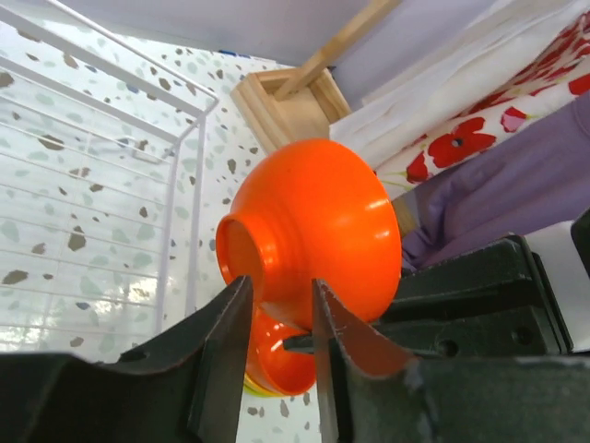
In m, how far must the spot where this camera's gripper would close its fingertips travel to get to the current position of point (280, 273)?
0.01

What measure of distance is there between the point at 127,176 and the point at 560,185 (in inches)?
22.18

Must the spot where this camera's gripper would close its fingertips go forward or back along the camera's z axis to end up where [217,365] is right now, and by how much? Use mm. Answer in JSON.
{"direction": "back", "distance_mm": 66}

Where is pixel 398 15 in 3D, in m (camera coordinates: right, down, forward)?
(0.211, -0.451, 0.767)

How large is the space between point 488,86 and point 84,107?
0.41 meters

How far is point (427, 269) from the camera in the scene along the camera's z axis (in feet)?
0.63

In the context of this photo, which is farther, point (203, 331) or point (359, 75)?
point (359, 75)

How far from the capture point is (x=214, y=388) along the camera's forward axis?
0.08m

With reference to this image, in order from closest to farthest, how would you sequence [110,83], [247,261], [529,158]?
1. [247,261]
2. [110,83]
3. [529,158]

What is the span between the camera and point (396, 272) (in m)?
0.17

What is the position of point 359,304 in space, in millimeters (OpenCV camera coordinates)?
(27, 37, 166)

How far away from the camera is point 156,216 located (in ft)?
1.32

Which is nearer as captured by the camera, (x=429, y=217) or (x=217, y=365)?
(x=217, y=365)

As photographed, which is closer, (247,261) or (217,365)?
(217,365)

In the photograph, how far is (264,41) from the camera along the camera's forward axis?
0.65 metres

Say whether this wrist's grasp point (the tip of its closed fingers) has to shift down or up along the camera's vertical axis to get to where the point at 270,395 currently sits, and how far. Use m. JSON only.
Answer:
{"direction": "down", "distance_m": 0.137}

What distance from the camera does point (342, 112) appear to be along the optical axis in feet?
2.33

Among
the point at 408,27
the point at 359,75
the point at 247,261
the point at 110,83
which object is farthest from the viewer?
the point at 359,75

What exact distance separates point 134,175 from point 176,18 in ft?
0.86

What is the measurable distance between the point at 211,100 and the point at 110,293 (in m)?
0.31

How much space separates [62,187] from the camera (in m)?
0.35

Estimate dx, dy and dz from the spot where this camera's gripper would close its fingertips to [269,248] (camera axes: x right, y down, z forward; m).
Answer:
(-0.005, -0.014, 0.008)

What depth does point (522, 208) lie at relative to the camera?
525mm

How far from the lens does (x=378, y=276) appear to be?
0.536 feet

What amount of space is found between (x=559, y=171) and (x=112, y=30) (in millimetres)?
634

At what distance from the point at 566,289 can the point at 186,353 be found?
0.569 ft

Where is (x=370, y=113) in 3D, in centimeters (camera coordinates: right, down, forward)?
(8.2, -13.2, 42.4)
